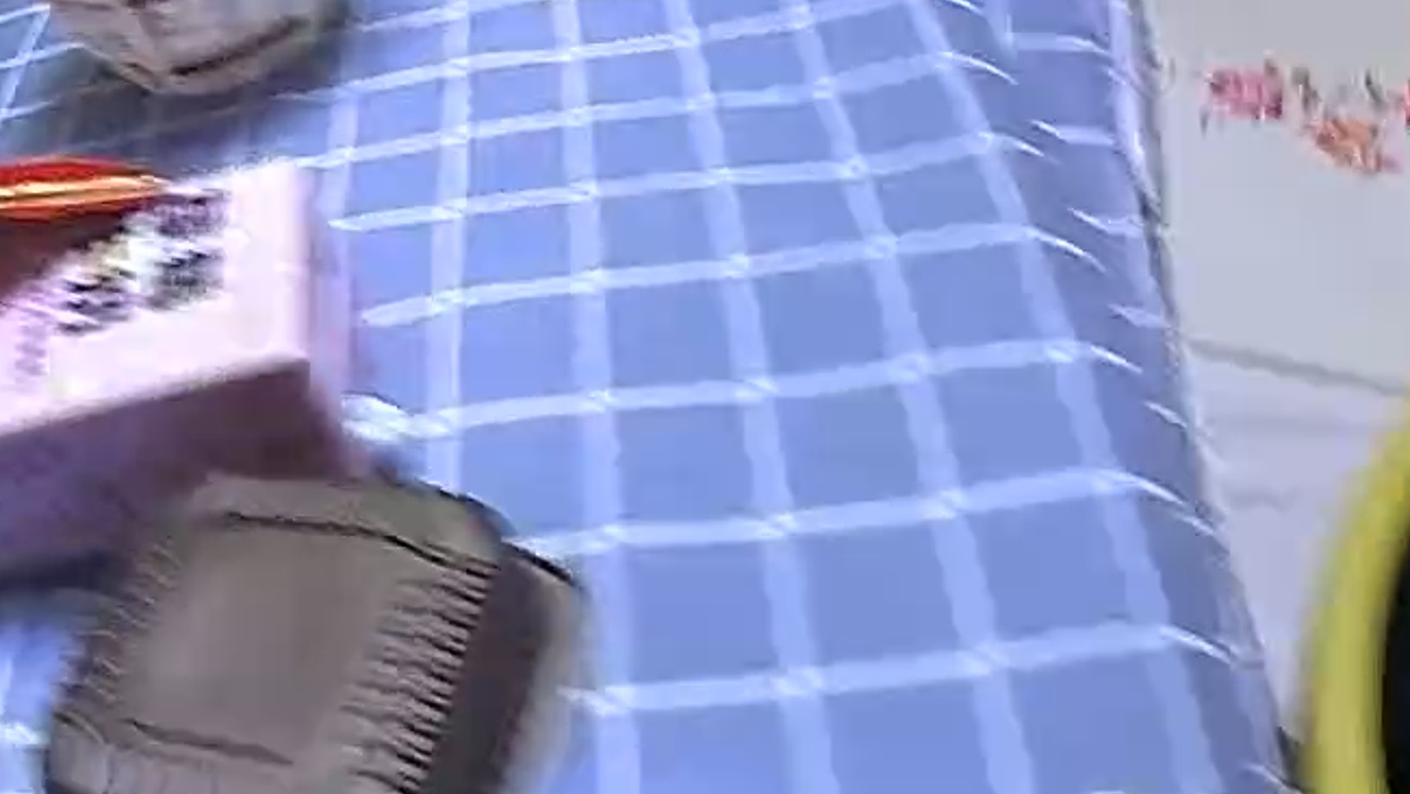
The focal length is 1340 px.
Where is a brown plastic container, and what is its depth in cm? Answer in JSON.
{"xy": [313, 716], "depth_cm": 15.9}
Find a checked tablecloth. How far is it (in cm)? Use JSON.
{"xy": [682, 174], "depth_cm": 25.2}
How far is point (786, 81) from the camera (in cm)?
26.5
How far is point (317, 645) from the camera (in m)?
0.17
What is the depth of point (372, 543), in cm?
17.5
